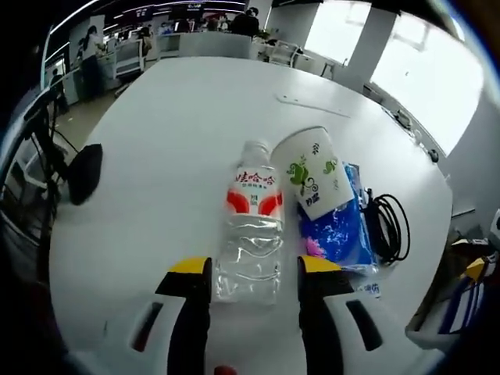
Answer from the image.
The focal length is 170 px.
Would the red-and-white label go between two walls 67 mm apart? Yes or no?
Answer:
Yes.
